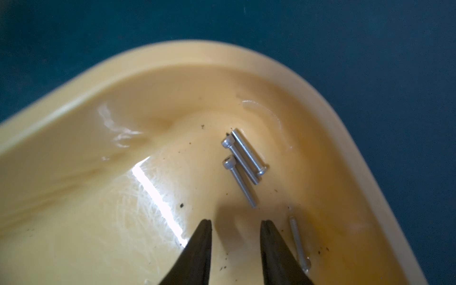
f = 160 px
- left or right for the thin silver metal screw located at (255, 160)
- Right
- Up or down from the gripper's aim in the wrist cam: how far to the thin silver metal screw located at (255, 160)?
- 1.1 inches up
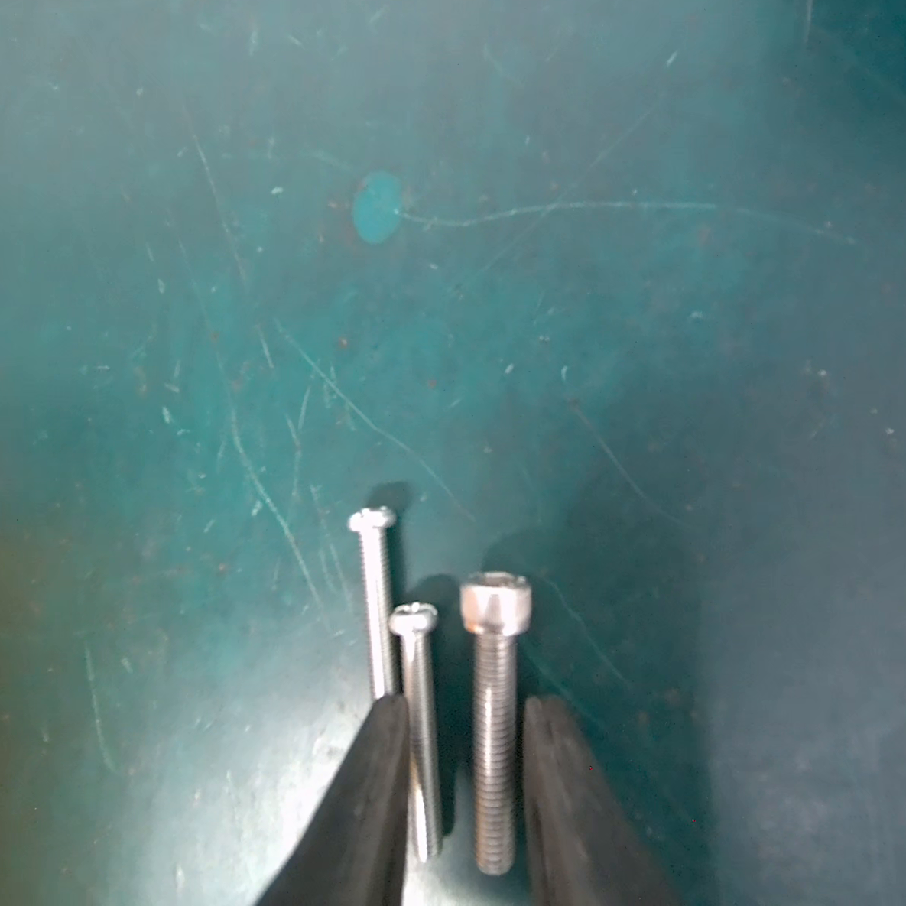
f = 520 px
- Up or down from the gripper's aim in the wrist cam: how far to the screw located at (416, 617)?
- 0.6 inches up
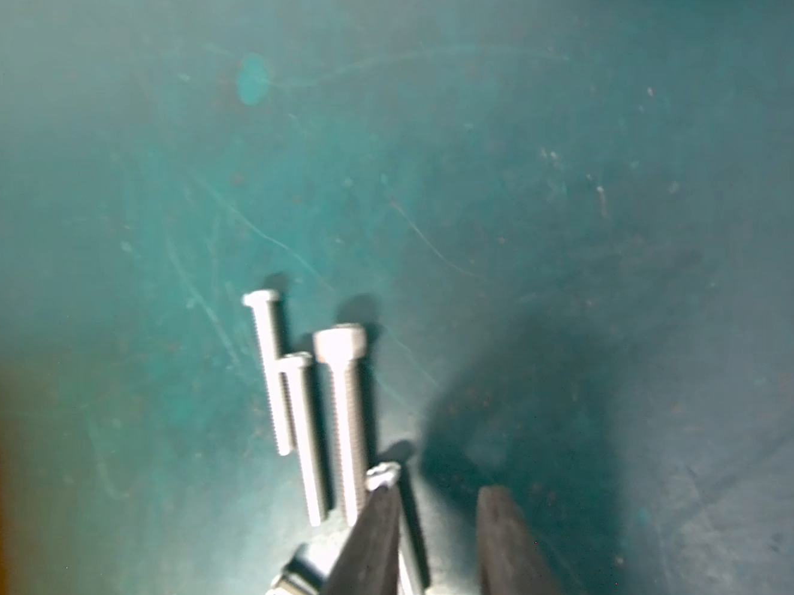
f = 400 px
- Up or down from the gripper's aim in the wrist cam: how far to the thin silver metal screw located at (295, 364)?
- 0.8 inches up
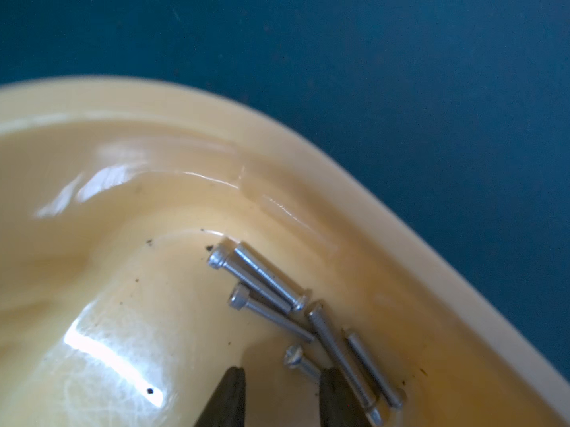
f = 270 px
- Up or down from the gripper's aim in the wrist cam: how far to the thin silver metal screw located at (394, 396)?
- 0.5 inches down
